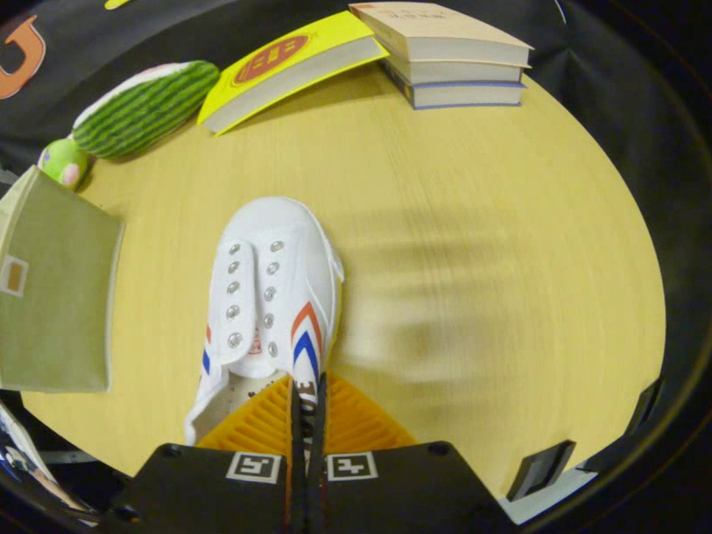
**Are the camera and pixel (269, 54) separated by more than 18 centimeters?
A) No
B) Yes**
B) Yes

**So how far is pixel (323, 82) from pixel (358, 366)?
A) 43.7 centimeters
B) 26.9 centimeters**
A) 43.7 centimeters

**Tell me how far it is between pixel (220, 178) and pixel (77, 209).
A) 40.6 centimeters
B) 19.4 centimeters**
B) 19.4 centimeters

**Identify the one closer to the camera: pixel (220, 178) or pixel (503, 385).
A) pixel (220, 178)
B) pixel (503, 385)**
B) pixel (503, 385)

